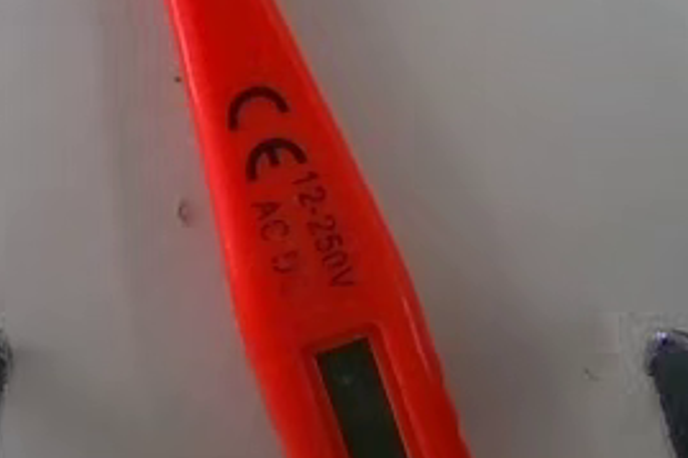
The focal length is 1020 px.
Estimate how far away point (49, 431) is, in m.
0.097
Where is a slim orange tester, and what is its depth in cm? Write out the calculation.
Position in the image: (338, 364)
Edges: (235, 289), (387, 238)
Span in the image = √((387 - 235)² + (289 - 238)²) = 160 px
True span ≈ 1.5 cm
Depth = focal length × true span / span in the image = 1020 × 1.5 / 160 = 9.6 cm
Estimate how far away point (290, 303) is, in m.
0.092
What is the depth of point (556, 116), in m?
0.095
